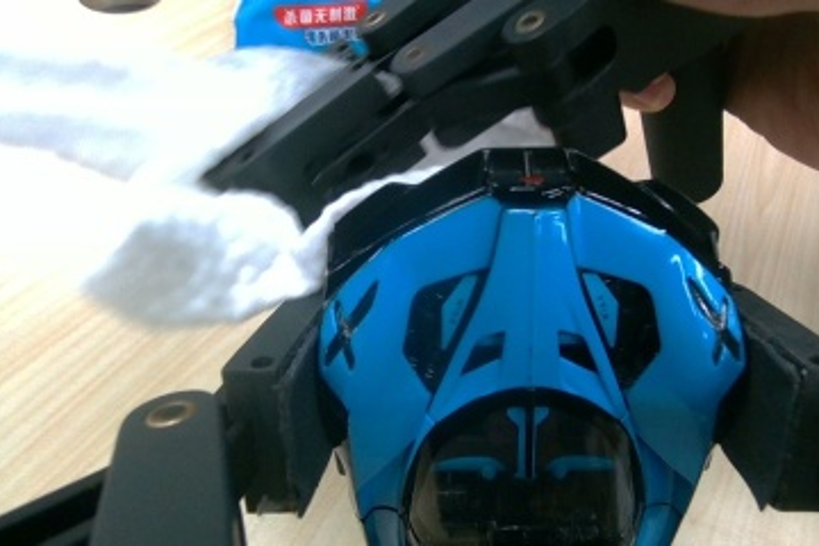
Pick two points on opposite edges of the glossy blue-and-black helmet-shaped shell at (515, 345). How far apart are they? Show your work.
Physical size ≈ 6.2 cm
Edges: (317, 345), (742, 345)
Apparent size = 742 - 317 = 425 px
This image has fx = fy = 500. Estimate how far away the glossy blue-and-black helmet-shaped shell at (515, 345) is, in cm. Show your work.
Distance from the camera = focal length · physical size / apparent size = 500 · 6.2 / 425 = 7.3 cm
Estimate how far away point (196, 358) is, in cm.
19.8
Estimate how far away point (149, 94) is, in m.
0.089
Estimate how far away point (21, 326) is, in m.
0.195
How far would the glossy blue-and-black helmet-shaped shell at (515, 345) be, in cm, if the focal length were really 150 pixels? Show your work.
Distance from the camera = focal length · physical size / apparent size = 150 · 6.2 / 425 = 2.2 cm
